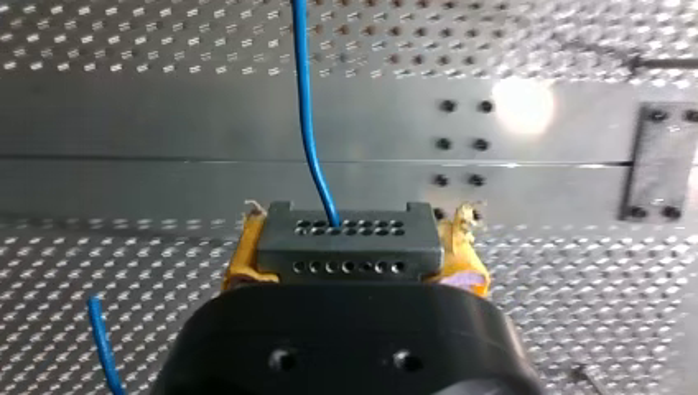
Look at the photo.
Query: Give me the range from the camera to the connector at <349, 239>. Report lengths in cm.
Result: 11.5
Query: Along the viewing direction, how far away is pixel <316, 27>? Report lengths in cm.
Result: 37.5
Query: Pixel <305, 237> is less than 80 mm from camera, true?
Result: No
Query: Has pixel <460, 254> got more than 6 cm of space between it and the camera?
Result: Yes
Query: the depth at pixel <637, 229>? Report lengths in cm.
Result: 43.0
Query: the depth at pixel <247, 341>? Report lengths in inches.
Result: 2.9
